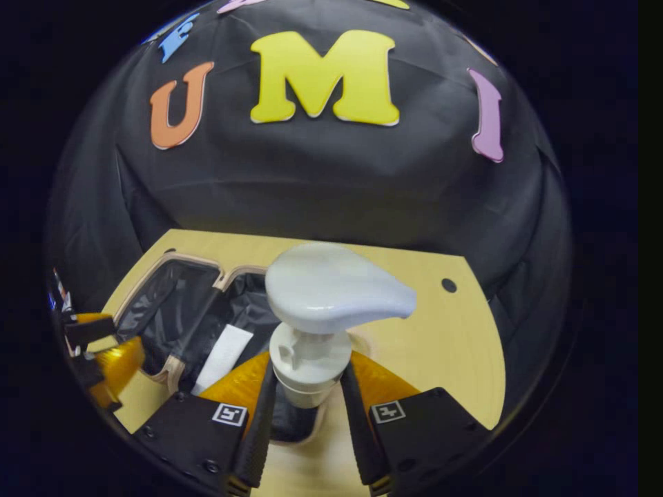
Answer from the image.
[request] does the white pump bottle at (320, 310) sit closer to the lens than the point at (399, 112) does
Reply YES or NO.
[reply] YES
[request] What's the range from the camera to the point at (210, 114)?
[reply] Somewhere near 38.8 cm.
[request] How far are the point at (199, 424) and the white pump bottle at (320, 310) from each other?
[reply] About 6.7 cm, straight-line.
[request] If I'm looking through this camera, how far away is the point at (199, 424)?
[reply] 4.4 cm.
